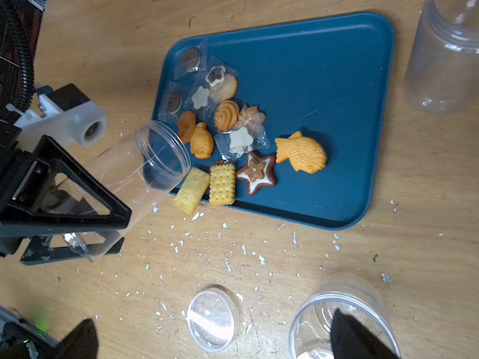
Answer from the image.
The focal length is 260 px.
Input: In this picture, the yellow fish is left of the gripper or right?
Output: Right, judging by the image.
Input: Which way is the blue tray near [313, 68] from the gripper, left or right?
Output: For the blue tray, it's right.
Input: How far is the yellow fish from me, looking through this camera?
Output: It's 28.5 cm away.
Input: If the gripper moves 20 cm in the direction it points, is it still short of the blue tray, or not? Answer yes or no.
Output: Yes
